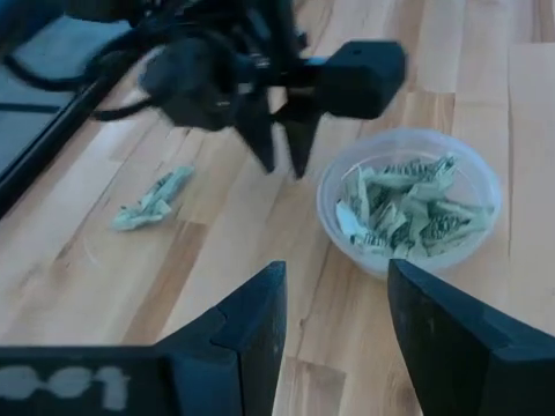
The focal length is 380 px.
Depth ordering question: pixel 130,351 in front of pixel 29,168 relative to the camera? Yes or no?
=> yes
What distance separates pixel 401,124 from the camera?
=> 328 mm, roughly.
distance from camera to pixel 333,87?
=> It's about 206 mm away.
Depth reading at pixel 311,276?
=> It's roughly 262 mm from the lens.
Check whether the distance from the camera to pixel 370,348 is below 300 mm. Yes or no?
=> yes
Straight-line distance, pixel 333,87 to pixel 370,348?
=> Roughly 156 mm.
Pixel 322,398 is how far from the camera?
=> Around 214 mm.
